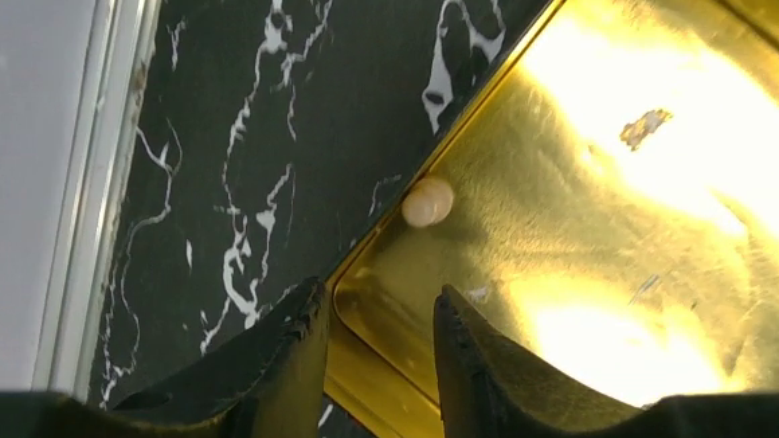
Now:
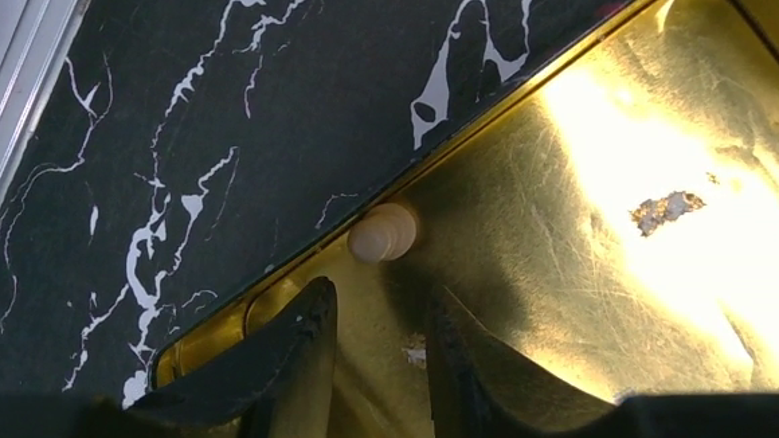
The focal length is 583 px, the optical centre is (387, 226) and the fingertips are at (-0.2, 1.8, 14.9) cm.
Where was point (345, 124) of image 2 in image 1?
[374, 124]
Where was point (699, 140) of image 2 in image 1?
[658, 63]
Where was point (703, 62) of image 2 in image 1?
[644, 3]
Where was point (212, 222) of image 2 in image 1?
[286, 229]
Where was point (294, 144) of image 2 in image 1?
[337, 150]
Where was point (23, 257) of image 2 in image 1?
[139, 298]
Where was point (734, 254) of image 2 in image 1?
[709, 146]
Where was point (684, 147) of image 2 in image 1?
[647, 71]
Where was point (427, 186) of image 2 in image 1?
[453, 156]
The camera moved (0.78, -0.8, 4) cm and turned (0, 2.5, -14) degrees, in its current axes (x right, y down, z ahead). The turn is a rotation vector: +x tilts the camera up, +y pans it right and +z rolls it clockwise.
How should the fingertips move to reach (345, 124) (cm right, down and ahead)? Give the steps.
Same point in image 1: (374, 124)
Lens distortion: small
With the camera's turn undone = (374, 124) rotated by (0, -2.5, 14) degrees = (374, 121)
Shift in x = 374 - 345 = 29 px
Pixels from centre = 374 - 387 = -13 px
Depth = (focal length * move right - pixels from centre * move ahead) / shift = (583 * 0.78 - (-13) * 4) / 29 = (454.74 - (-52)) / 29 = 506.74 / 29 = 17.5 cm
Right of the camera = (x - centre x) * depth / focal length = (345 - 387) * 17.5 / 583 = -1.3 cm
Down from the camera = (y - centre y) * depth / focal length = (124 - 226) * 17.5 / 583 = -3.1 cm
Offset = (right, down, depth) - fingertips = (-1.3, -3.1, 17.5) - (-0.2, 1.8, 14.9) = (-1.1, -4.9, 2.6) cm
Between the fingers? no
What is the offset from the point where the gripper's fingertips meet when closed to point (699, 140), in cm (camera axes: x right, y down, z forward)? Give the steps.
Same point in image 1: (658, 63)
Lens distortion: small
With the camera's turn undone = (658, 63) rotated by (0, -2.5, 14) degrees = (658, 132)
Shift in x = 658 - 699 = -41 px
Pixels from centre = 658 - 387 = 271 px
Depth = (focal length * move right - pixels from centre * move ahead) / shift = (583 * 0.78 - 271 * 4) / (-41) = (454.74 - 1084) / (-41) = -629.26 / (-41) = 15.3 cm
Right of the camera = (x - centre x) * depth / focal length = (699 - 387) * 15.3 / 583 = 8.2 cm
Down from the camera = (y - centre y) * depth / focal length = (140 - 226) * 15.3 / 583 = -2.3 cm
Offset = (right, down, depth) - fingertips = (8.2, -2.3, 15.3) - (-0.2, 1.8, 14.9) = (8.4, -4.1, 0.4) cm
Between the fingers? no
